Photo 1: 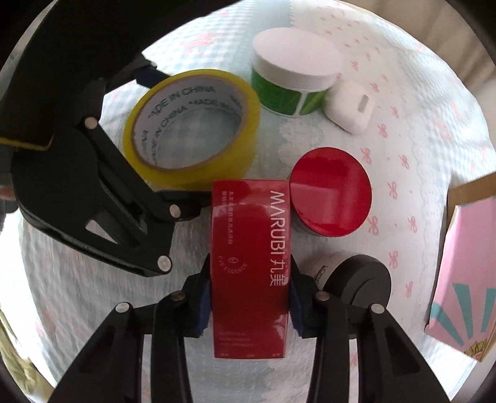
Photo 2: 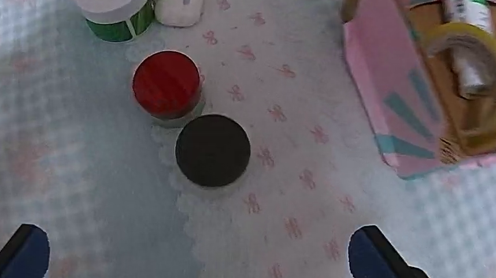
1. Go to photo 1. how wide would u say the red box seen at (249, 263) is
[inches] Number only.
1.5
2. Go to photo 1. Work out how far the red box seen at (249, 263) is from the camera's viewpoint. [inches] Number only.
3.5
